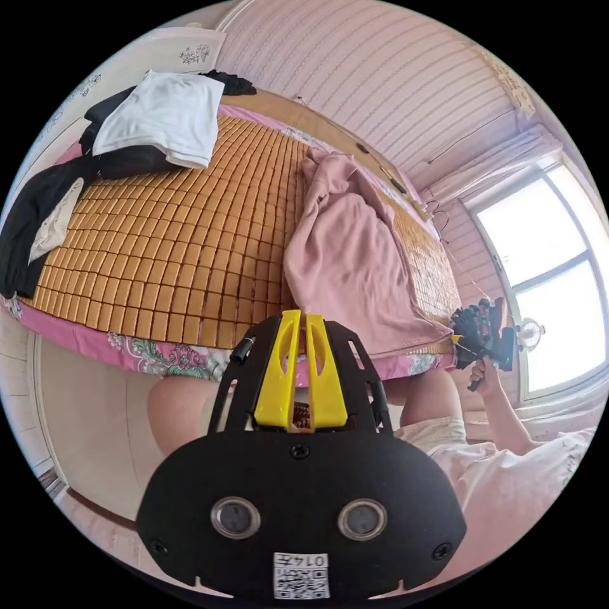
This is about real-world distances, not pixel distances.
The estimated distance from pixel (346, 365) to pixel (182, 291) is 24.2 centimetres.
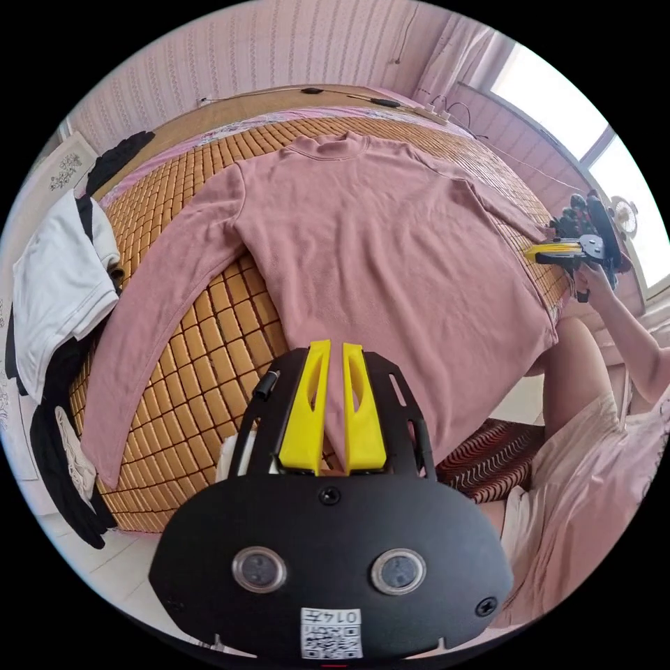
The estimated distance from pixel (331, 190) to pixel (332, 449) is 35.8 centimetres.
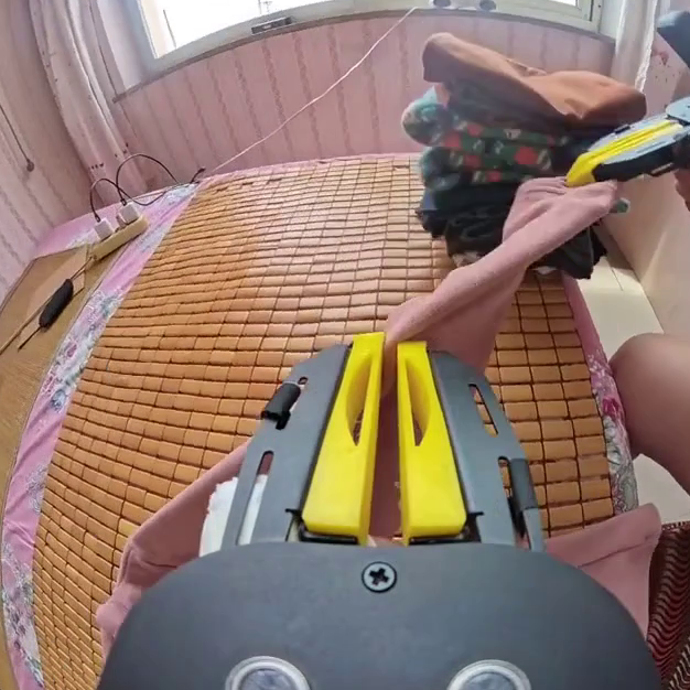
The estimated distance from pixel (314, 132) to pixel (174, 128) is 67.9 centimetres.
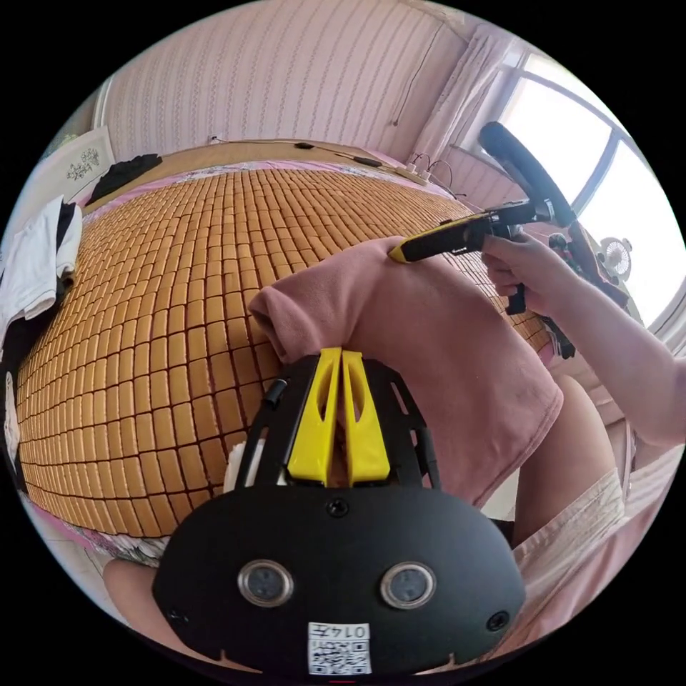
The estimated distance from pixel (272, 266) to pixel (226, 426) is 20.9 centimetres.
